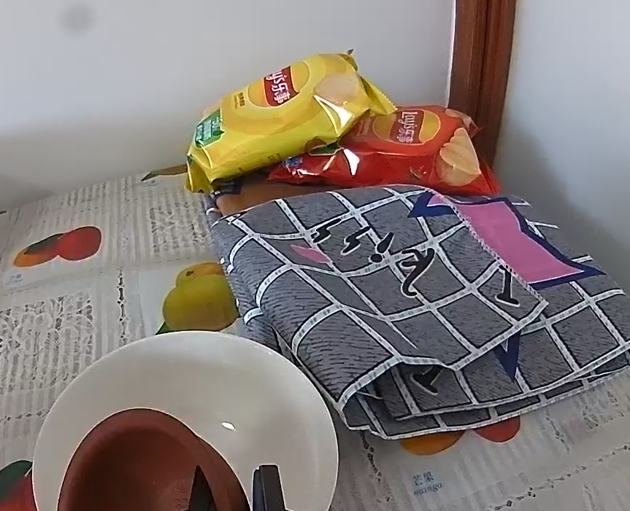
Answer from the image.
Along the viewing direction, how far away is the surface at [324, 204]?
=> 31.8 cm
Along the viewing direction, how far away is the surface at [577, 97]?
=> 42.0 cm
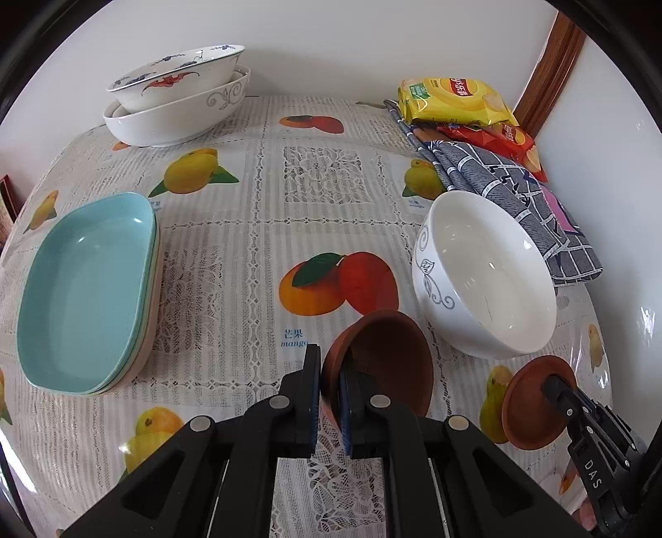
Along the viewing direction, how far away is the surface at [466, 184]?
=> 22.2 cm
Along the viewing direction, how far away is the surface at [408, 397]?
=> 12.7 cm
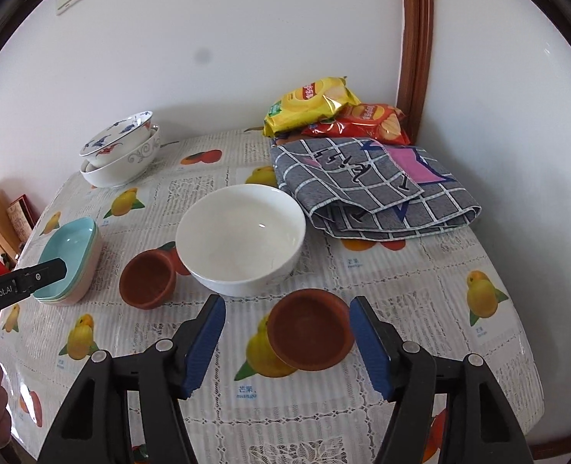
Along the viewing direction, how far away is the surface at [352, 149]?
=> 32.6 cm
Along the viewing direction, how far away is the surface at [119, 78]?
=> 36.4 cm
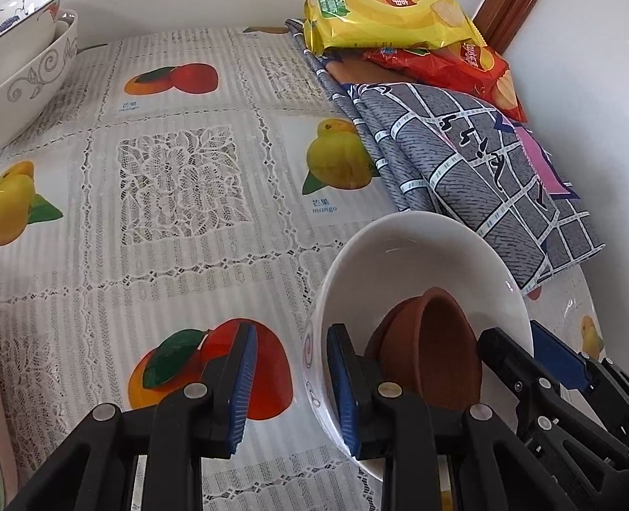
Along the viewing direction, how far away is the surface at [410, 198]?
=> 19.1 cm
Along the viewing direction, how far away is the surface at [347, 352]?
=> 9.3 cm
